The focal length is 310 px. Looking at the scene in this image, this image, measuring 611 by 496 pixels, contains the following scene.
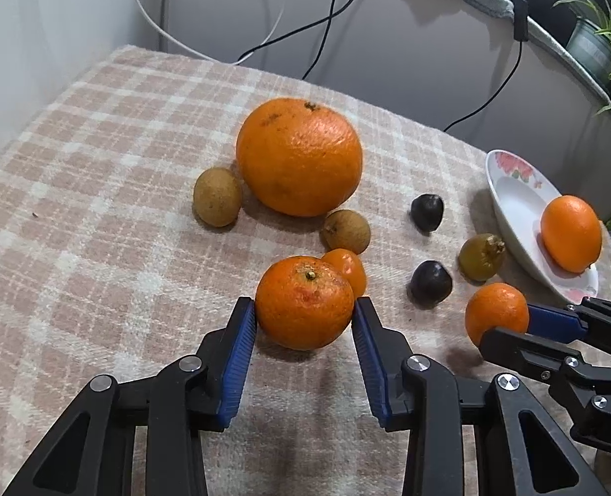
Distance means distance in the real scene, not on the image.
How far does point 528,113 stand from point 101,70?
63.4 centimetres

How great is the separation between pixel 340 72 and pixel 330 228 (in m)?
0.34

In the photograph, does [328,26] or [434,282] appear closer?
[434,282]

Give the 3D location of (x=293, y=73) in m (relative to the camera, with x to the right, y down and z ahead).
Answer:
(-0.018, -0.261, 0.408)

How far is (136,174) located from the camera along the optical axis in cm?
16.1

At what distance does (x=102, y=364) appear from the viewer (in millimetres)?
103

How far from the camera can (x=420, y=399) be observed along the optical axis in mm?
70

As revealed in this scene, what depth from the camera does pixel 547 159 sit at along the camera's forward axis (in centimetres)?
47.7

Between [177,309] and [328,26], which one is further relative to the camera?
[328,26]

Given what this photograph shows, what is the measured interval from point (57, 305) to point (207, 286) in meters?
0.08

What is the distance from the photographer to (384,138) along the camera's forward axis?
25.7 centimetres

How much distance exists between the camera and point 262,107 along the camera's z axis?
0.15 meters

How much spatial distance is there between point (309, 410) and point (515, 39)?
0.49 m

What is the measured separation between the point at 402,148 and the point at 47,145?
29.0cm

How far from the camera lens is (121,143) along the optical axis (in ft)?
0.56

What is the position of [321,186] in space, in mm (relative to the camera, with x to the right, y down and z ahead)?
(8, -31, 151)

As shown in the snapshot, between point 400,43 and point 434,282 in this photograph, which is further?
point 400,43

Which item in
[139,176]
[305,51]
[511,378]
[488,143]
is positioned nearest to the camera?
[511,378]

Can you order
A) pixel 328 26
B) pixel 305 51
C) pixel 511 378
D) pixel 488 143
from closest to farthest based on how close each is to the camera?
pixel 511 378
pixel 328 26
pixel 305 51
pixel 488 143

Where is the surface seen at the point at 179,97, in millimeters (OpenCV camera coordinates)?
(-102, -120, 210)

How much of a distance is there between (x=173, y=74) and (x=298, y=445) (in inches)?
11.41

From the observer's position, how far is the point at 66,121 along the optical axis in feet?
0.54

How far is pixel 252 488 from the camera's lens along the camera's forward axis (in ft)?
0.31
